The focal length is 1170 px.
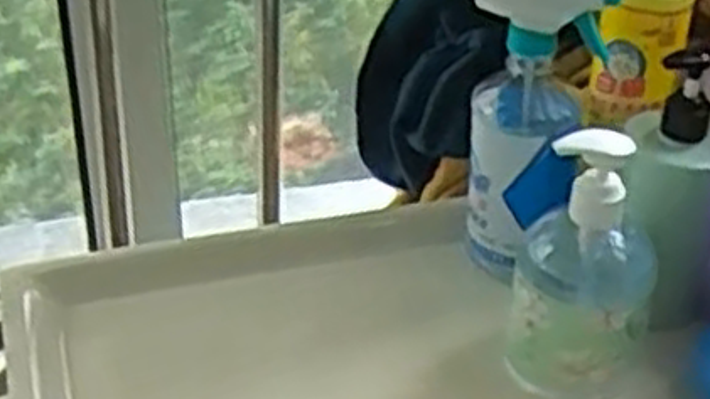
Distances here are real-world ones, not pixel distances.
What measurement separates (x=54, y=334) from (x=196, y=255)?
0.104 meters

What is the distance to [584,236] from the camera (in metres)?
0.696

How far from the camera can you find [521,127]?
2.557 ft

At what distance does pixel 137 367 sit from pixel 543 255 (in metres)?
0.284

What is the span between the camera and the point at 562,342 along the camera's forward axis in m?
0.700

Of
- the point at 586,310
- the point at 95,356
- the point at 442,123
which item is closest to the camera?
the point at 586,310

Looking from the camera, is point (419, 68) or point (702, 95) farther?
point (419, 68)

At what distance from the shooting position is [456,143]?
912 mm

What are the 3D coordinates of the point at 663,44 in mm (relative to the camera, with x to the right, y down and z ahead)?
(200, -102, 746)

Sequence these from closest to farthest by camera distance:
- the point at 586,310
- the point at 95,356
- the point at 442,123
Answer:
1. the point at 586,310
2. the point at 95,356
3. the point at 442,123

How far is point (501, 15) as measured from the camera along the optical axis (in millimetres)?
732

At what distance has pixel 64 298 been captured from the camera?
82.1 cm

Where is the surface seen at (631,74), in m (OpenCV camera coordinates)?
(0.184, -0.084, 0.767)

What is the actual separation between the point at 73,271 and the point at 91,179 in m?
0.418

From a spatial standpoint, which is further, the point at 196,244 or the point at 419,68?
the point at 419,68

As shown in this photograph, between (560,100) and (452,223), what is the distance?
0.460 feet

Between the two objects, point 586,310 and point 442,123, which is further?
point 442,123

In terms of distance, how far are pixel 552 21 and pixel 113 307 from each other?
1.142ft

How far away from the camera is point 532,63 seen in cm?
75.2

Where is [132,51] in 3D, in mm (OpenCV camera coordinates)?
(-201, -136, 1131)

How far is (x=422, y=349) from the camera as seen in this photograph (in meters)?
0.755

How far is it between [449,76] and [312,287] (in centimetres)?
19.8

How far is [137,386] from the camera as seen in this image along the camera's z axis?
80.5 centimetres
